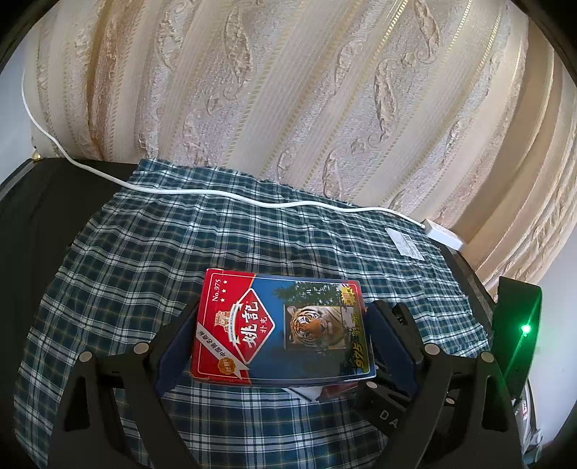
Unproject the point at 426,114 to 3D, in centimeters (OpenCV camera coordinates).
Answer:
(24.9, -22.2, 28.3)

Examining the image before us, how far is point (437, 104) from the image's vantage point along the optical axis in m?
0.263

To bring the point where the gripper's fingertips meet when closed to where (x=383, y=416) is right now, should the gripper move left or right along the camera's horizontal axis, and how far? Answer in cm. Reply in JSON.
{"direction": "right", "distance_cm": 5.6}

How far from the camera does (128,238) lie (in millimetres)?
205

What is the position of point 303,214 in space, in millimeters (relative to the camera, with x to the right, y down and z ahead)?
(30, -43, 354)

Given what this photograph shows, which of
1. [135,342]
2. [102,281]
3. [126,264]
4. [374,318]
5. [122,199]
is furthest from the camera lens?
[122,199]

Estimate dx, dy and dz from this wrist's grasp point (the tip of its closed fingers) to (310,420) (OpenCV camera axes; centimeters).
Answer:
(2.1, 11.0, 0.5)

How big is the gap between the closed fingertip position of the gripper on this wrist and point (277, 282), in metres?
0.022

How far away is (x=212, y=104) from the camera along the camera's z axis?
0.907 ft

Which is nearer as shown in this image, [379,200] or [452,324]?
[452,324]

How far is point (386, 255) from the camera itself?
0.348 m

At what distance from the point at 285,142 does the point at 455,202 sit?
464 mm

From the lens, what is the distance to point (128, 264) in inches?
7.28

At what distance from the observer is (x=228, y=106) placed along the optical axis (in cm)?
28.2

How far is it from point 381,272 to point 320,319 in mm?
233

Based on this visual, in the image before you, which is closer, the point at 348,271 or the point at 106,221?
the point at 106,221

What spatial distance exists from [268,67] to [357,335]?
1.069 ft

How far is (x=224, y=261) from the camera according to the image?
0.232m

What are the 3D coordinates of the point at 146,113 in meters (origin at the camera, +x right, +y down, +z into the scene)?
(-0.213, -0.198, 0.249)

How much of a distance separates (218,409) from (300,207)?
0.310 m

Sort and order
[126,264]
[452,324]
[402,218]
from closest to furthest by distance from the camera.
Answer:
[126,264] < [452,324] < [402,218]

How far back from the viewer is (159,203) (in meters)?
0.266

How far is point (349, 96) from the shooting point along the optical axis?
0.287 metres

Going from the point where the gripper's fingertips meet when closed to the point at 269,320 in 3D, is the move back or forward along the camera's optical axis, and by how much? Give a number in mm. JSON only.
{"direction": "back", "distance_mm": 31}

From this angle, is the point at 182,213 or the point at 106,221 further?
the point at 182,213

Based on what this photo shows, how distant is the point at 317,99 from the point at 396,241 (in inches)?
11.49

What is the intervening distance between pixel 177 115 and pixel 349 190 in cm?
34.3
